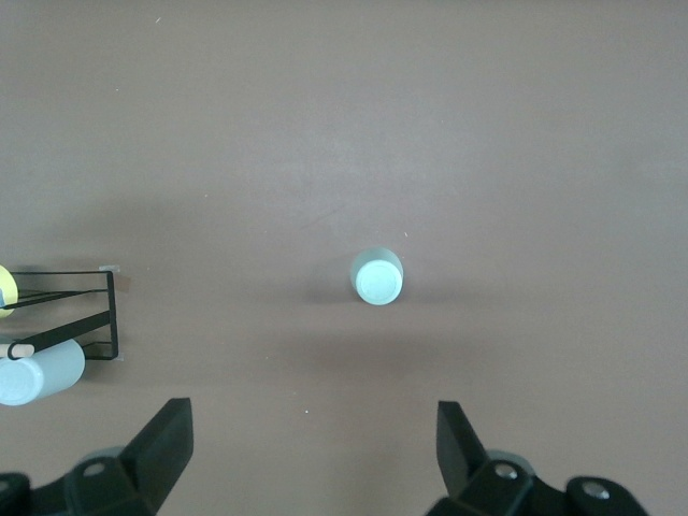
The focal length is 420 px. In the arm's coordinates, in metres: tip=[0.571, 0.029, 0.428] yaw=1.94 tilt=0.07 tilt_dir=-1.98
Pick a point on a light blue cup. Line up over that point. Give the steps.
Light blue cup: pixel (376, 269)
Spot straight below the gripper: (350, 281)
Error right in the image: about 0.034 m
Error up in the image: about 0.024 m
Image right, in the arm's axes = (cos(yaw), sin(yaw)) = (cos(1.94), sin(1.94)) = (-0.361, 0.933)
Image up, in the arm's axes = (-sin(yaw), cos(yaw)) = (-0.933, -0.361)
Move = error right * image right + error up * image up = 0.034 * (-0.361, 0.933) + 0.024 * (-0.933, -0.361) = (-0.035, 0.023) m
Target = tip + move = (0.571, 0.029) + (-0.035, 0.023) = (0.536, 0.052) m
Length of the move = sqrt((-0.035)^2 + 0.023^2) = 0.042 m
Lined up before moving (within 0.02 m)? 0.042 >= 0.02, so no
